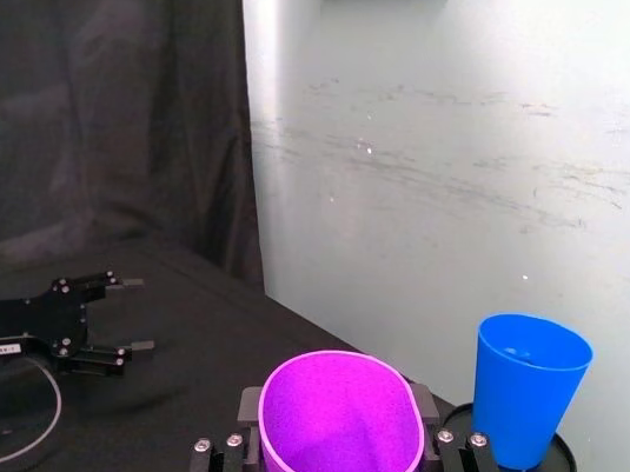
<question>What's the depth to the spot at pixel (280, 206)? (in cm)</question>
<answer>About 107.9 centimeters</answer>
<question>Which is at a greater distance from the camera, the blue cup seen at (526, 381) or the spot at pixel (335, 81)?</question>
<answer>The spot at pixel (335, 81)</answer>
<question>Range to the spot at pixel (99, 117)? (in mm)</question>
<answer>About 774 millimeters</answer>
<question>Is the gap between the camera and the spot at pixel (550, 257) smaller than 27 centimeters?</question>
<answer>No</answer>
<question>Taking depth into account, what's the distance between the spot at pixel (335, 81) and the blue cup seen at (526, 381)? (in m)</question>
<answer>About 0.737 meters</answer>
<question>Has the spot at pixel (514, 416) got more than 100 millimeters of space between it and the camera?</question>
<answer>Yes</answer>
